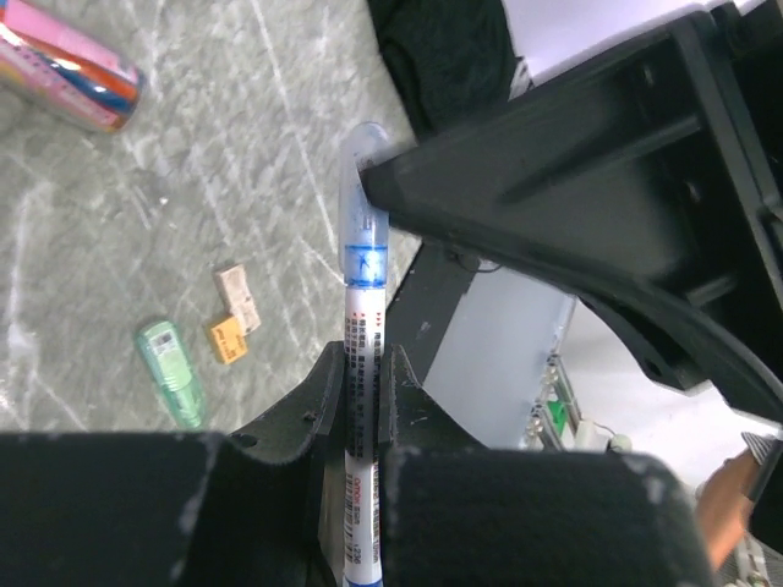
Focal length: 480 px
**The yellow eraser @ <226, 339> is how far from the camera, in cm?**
Approx. 36.5 cm

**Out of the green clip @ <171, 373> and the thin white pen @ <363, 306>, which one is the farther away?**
The green clip

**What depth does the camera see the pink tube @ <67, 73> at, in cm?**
Approx. 24.5 cm

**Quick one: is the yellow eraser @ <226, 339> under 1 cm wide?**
No

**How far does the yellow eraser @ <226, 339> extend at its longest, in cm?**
Approx. 3.3 cm

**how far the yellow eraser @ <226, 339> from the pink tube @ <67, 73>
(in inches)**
Approx. 7.7 in

